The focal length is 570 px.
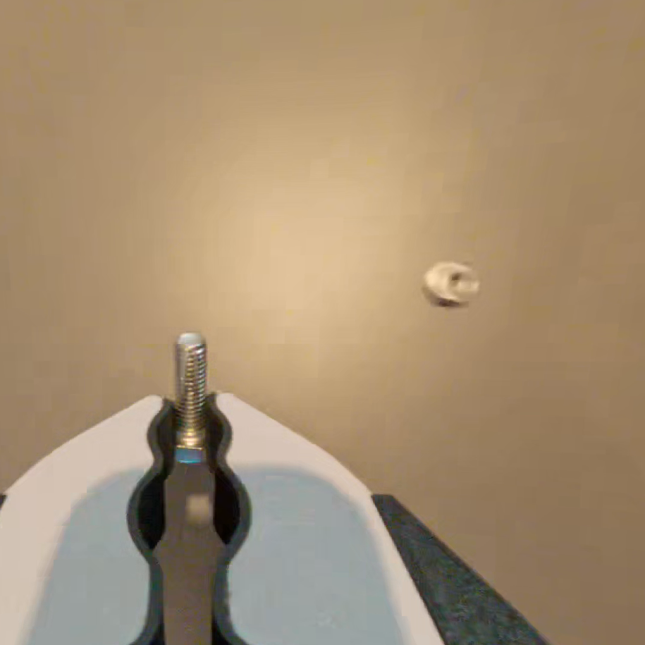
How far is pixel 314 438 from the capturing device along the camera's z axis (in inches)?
8.63

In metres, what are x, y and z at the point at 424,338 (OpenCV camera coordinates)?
(0.034, 0.009, 0.229)

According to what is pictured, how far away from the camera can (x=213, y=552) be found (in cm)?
20.8

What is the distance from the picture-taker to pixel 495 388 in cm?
22.9

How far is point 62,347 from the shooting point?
0.212 metres

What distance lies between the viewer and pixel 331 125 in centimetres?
23.6

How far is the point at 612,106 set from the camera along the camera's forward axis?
0.247 metres

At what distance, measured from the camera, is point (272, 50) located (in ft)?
0.780

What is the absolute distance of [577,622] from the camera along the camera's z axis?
0.220 m

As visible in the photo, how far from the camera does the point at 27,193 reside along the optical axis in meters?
0.220
